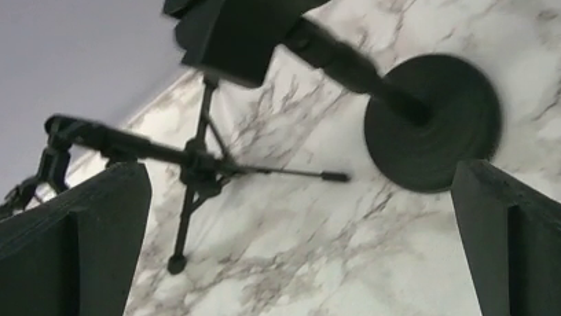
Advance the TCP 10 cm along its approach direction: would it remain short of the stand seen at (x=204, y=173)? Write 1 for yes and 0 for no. 1
